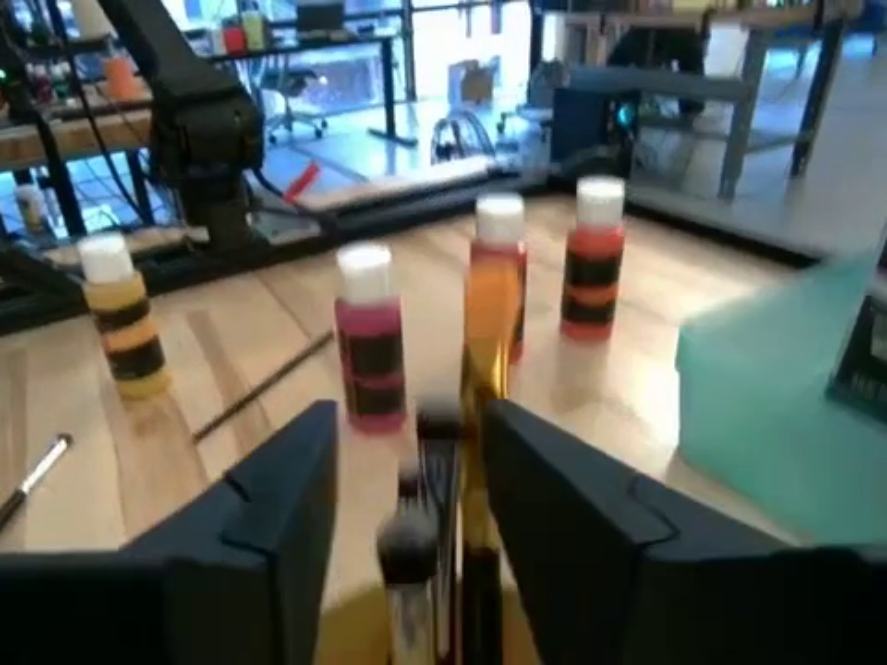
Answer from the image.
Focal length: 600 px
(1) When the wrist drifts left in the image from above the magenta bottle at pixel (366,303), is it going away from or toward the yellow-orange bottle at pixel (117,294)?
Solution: toward
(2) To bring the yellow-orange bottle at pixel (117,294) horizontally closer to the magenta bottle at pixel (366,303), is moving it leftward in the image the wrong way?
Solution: yes
